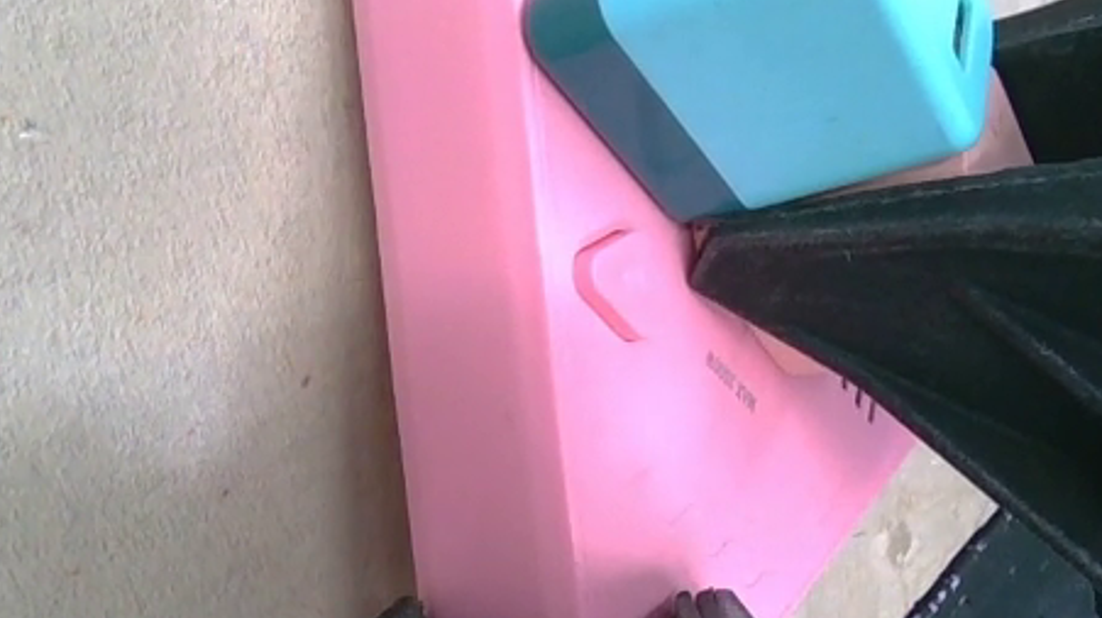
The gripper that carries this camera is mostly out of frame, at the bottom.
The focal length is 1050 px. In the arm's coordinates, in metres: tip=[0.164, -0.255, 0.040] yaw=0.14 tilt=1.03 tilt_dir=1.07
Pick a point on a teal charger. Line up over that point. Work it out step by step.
Teal charger: at (756, 15)
Spot straight below the gripper: (568, 606)
Gap right in the picture: about -0.004 m
Gap up in the picture: about 0.072 m
Picture right, in the arm's axes = (cos(yaw), sin(yaw)) = (cos(0.14), sin(0.14)) = (0.990, 0.140)
Picture up, in the arm's axes = (-sin(yaw), cos(yaw)) = (-0.140, 0.990)
Move = gap right * picture right + gap up * picture up = -0.004 * (0.990, 0.140) + 0.072 * (-0.140, 0.990) = (-0.014, 0.071) m
New position = tip + move = (0.164, -0.255) + (-0.014, 0.071) = (0.150, -0.184) m
Distance to move = sqrt((-0.014)^2 + 0.071^2) = 0.072 m
Lined up already (within 0.02 m)? 0.072 >= 0.02, so no
